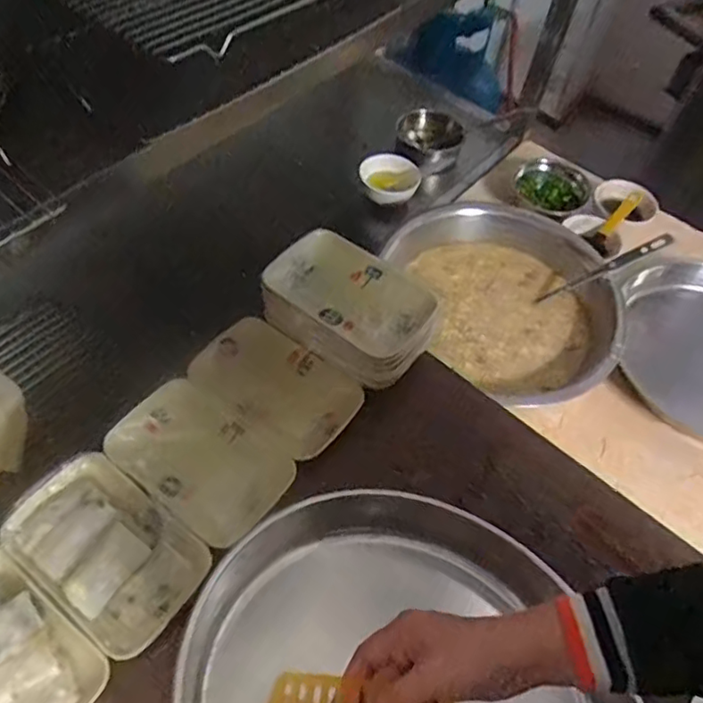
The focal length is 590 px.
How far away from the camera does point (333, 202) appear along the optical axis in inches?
42.64

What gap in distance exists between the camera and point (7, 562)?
550 mm

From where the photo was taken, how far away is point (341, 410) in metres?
0.68

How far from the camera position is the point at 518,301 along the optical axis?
927 mm

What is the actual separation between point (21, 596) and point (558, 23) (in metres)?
1.36

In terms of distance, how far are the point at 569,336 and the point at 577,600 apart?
53.6cm

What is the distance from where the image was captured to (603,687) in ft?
1.29

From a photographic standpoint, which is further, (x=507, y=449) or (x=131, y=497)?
(x=507, y=449)

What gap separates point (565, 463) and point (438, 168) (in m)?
0.69

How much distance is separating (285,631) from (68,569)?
218 millimetres

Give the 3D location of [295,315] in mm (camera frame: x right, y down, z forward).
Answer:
(-63, -41, 671)

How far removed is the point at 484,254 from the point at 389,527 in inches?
21.66

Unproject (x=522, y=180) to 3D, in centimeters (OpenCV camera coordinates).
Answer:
(31.0, -31.0, 107.8)

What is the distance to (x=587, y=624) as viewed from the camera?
1.323 feet

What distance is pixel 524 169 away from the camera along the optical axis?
1.07m

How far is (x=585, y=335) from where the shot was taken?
2.923 feet

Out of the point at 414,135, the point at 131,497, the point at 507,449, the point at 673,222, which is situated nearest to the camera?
the point at 131,497

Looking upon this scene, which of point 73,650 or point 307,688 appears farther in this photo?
point 73,650

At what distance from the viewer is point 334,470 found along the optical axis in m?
0.65

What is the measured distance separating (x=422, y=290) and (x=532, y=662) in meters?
0.41

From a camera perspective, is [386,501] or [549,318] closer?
[386,501]

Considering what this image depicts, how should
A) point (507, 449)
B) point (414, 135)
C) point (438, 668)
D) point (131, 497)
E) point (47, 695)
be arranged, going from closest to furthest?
1. point (438, 668)
2. point (47, 695)
3. point (131, 497)
4. point (507, 449)
5. point (414, 135)

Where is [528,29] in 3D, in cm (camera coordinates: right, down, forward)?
(40.4, -73.4, 135.7)
